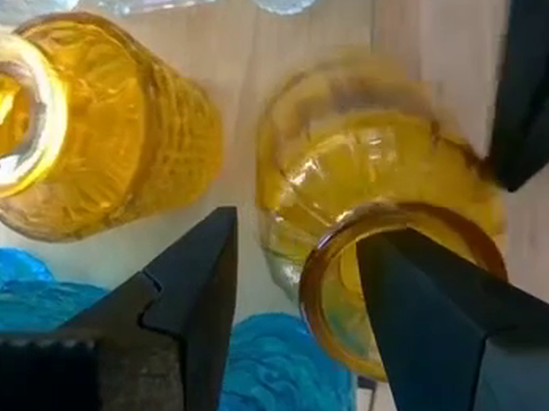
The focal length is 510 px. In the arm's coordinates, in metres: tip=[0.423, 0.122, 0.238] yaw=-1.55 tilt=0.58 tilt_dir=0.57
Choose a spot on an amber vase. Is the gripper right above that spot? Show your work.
Amber vase: pixel (369, 162)
Where the gripper would land: (305, 231)
Error right in the picture ≈ 0.014 m
Error up in the picture ≈ 0.014 m
Picture right, in the arm's axes = (cos(yaw), sin(yaw)) = (cos(-1.55), sin(-1.55)) = (0.021, -1.000)
Picture up, in the arm's axes = (-sin(yaw), cos(yaw)) = (1.000, 0.021)
Move = error right · picture right + error up · picture up = 0.014 · (0.021, -1.000) + 0.014 · (1.000, 0.021) = (0.014, -0.014) m
Target = tip + move = (0.423, 0.122) + (0.014, -0.014) = (0.437, 0.108) m
Length of the move = √(0.014² + (-0.014)²) = 0.01980 m
Lined up (within 0.02 m)? 0.01980 < 0.02, so yes
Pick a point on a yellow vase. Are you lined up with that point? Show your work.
Yellow vase: pixel (76, 135)
Where the gripper would land: (305, 231)
Error right in the picture ≈ -0.063 m
Error up in the picture ≈ 0.024 m
Picture right, in the arm's axes = (cos(yaw), sin(yaw)) = (cos(-1.55), sin(-1.55)) = (0.021, -1.000)
Picture up, in the arm's axes = (-sin(yaw), cos(yaw)) = (1.000, 0.021)
Move = error right · picture right + error up · picture up = -0.063 · (0.021, -1.000) + 0.024 · (1.000, 0.021) = (0.023, 0.064) m
Target = tip + move = (0.423, 0.122) + (0.023, 0.064) = (0.446, 0.186) m
Length of the move = √(0.023² + 0.064²) = 0.068 m
Lined up (within 0.02 m)? 0.068 ≥ 0.02, so no
